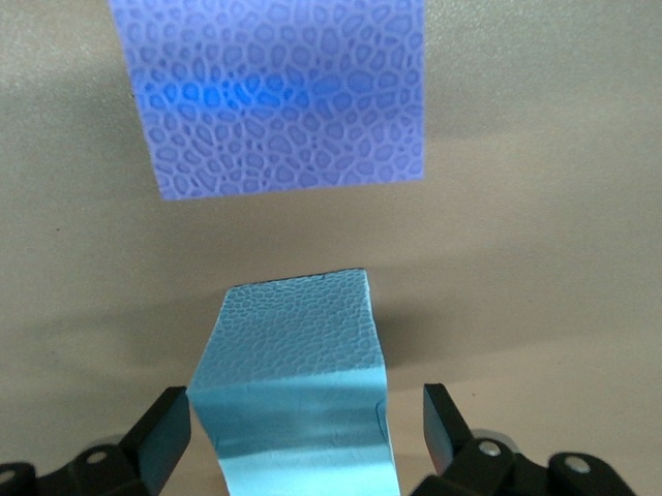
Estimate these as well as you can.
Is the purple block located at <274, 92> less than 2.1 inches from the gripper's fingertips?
no
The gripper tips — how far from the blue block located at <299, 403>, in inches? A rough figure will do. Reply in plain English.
The gap is 2 inches.
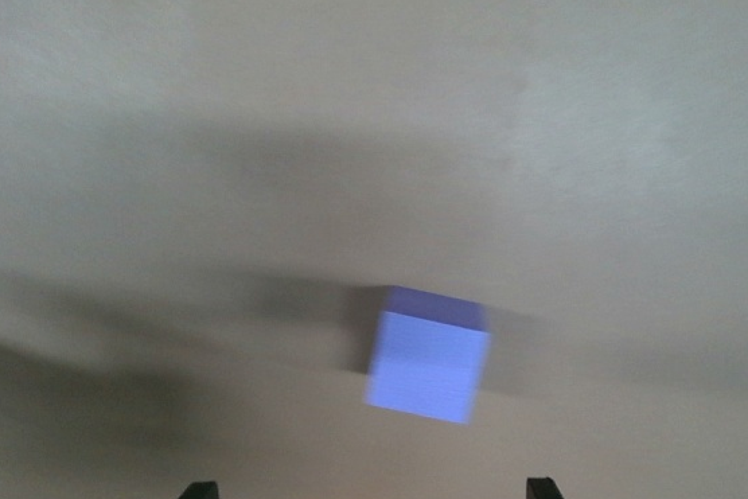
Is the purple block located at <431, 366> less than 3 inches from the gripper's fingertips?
no
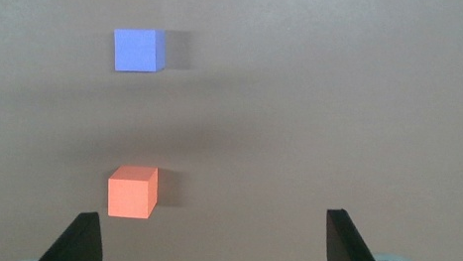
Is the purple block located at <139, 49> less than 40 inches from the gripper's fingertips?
yes
